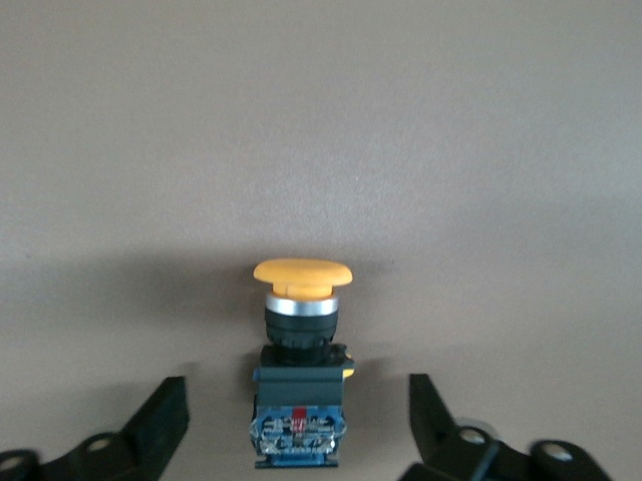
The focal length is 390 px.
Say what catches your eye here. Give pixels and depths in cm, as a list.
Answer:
- button (300, 351): 15.2 cm

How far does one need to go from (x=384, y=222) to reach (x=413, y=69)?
2.84 inches

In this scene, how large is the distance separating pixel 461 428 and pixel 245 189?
0.123 m

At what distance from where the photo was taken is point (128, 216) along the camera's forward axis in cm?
16.7

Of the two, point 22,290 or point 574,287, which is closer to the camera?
point 22,290

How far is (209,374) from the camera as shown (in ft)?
0.560

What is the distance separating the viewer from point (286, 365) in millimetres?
151

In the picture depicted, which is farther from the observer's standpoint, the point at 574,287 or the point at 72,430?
the point at 574,287

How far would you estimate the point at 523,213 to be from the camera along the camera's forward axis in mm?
183

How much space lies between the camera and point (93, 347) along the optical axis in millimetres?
166

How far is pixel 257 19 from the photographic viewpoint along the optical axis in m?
0.171

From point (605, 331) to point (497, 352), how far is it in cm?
5.6

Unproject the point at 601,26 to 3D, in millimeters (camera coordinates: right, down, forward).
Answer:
(134, -104, 186)

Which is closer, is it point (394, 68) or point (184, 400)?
point (184, 400)

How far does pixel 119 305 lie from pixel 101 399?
0.136ft

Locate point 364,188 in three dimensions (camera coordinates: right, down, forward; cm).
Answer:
(1.9, -2.4, 17.6)

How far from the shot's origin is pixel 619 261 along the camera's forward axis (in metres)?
0.187

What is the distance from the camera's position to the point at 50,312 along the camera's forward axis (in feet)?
0.538
